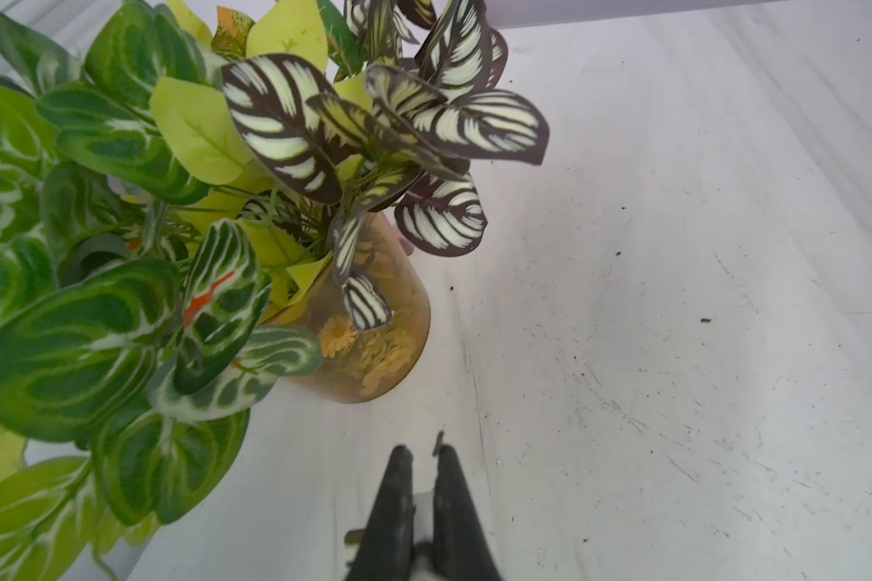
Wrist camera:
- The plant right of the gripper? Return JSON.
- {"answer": false}
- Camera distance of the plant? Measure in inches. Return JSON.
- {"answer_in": 4.0}
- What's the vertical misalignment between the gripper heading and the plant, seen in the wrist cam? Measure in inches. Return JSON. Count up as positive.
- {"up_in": 1.2}
